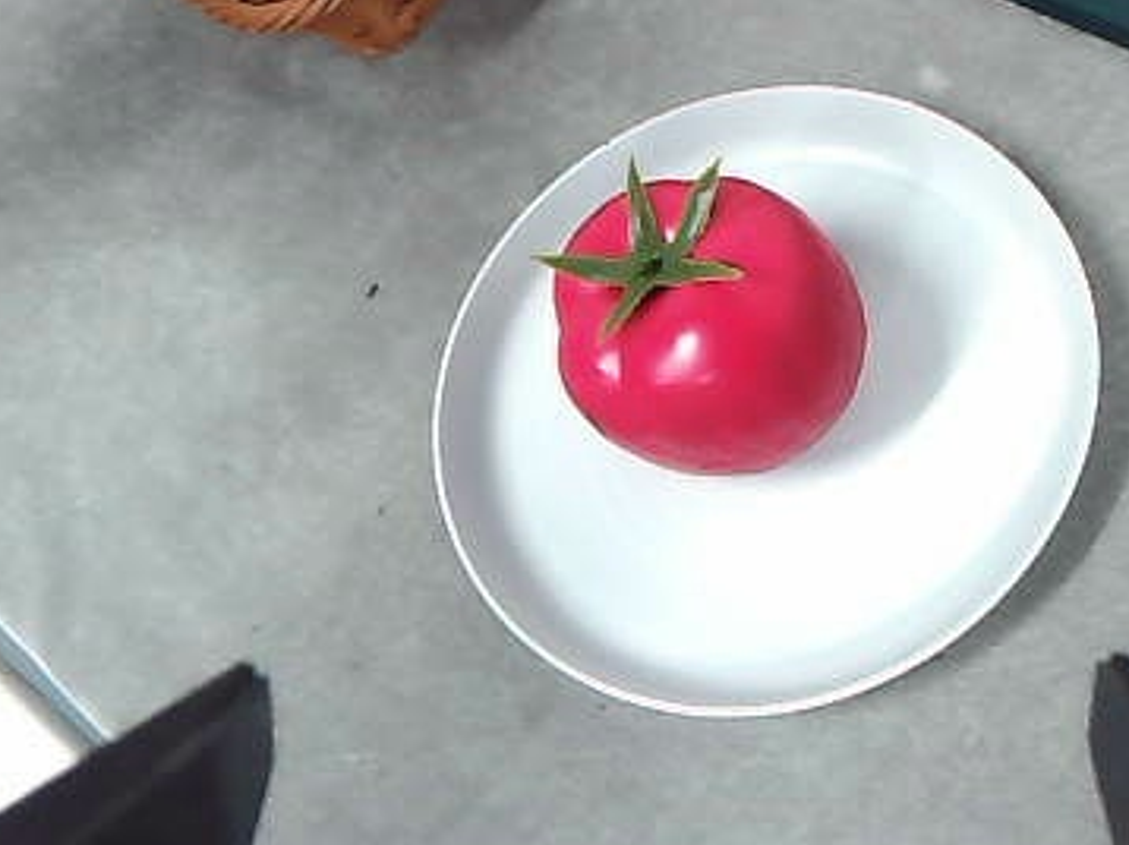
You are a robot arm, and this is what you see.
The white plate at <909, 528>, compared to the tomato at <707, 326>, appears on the right side in the image.
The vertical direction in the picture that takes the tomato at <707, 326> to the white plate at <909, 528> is down.
